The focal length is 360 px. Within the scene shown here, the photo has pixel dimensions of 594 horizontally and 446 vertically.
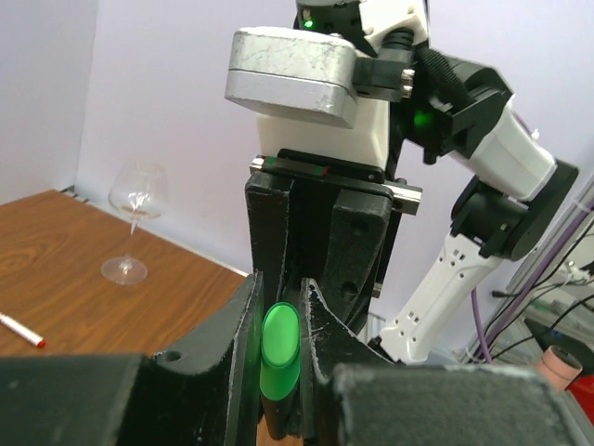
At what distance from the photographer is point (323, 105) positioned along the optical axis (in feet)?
0.380

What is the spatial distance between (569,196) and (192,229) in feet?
2.618

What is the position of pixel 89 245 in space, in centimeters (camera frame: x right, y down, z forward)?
(-39.8, 3.7, 67.0)

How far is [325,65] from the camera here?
0.111 meters

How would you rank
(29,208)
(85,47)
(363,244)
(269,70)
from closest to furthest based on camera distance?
(269,70), (363,244), (29,208), (85,47)

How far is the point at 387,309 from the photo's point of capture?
84.9 centimetres

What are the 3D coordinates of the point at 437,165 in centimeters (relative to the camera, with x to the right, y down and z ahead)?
(26.4, -11.8, 70.8)

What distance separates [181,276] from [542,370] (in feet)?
2.487

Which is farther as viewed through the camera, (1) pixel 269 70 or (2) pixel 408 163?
(2) pixel 408 163

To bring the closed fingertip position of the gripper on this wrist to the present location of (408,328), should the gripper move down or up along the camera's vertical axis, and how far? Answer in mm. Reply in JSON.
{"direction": "down", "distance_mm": 120}

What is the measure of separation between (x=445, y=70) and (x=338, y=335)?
0.192 metres

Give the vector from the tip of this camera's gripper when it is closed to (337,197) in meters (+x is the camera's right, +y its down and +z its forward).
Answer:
(0.022, -0.036, 0.001)

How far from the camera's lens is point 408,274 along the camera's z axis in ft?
2.641

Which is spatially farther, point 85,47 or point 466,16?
point 85,47

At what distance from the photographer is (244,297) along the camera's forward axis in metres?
0.119

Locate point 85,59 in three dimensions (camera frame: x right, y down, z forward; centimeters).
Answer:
(-46.3, -35.4, 76.3)

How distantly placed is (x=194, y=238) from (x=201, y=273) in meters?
0.172

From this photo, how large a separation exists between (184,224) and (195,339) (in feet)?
2.725

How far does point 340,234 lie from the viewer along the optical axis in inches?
5.97

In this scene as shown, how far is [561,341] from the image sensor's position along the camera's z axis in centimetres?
121.6

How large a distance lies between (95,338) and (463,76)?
0.551 meters

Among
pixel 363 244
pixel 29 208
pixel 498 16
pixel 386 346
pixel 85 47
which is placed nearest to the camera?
pixel 363 244

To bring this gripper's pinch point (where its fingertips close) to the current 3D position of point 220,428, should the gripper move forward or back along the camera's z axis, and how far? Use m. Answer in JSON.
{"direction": "back", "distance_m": 0.072}

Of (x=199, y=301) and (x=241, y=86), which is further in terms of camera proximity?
(x=199, y=301)

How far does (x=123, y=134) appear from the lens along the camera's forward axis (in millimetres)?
822

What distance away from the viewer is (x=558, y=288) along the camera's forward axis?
76.1 cm

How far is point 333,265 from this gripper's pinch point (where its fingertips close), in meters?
0.025
